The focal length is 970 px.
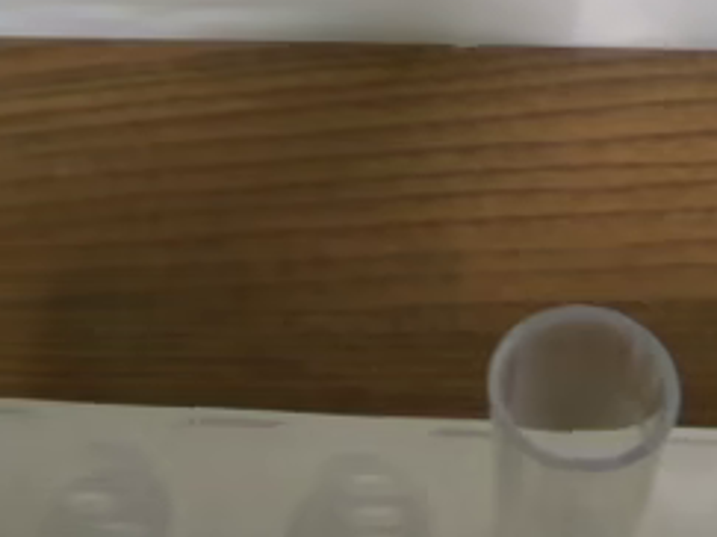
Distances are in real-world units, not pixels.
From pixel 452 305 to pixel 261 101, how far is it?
0.081 metres

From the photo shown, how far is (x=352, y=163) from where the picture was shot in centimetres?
25.7

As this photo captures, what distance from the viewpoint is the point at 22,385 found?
23.0 centimetres

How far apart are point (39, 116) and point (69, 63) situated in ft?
0.065

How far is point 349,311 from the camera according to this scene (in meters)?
0.236

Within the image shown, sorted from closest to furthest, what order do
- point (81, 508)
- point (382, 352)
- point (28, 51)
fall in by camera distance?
point (81, 508) → point (382, 352) → point (28, 51)

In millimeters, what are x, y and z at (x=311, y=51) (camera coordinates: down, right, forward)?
(-63, -14, 275)

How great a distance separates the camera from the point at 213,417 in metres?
0.127

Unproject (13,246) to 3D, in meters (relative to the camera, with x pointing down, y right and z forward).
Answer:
(-0.006, -0.088, 0.248)

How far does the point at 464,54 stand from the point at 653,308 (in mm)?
91

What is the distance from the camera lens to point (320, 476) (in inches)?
4.87

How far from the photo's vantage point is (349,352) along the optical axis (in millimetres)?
231

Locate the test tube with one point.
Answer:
[582,444]

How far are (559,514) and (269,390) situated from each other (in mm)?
117

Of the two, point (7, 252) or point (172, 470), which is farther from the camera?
point (7, 252)

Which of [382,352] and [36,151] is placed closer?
[382,352]

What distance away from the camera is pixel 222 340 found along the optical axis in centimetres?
23.3

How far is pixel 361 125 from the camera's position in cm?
26.3
